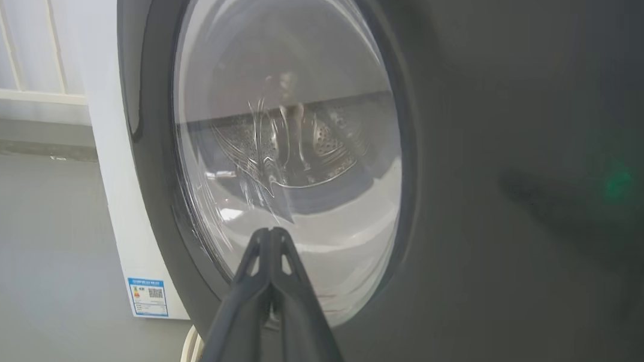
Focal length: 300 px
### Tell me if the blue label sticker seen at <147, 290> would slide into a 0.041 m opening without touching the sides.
Nope.

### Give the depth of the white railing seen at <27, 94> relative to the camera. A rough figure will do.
1.17 m.

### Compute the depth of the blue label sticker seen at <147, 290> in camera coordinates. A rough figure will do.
0.56 m.

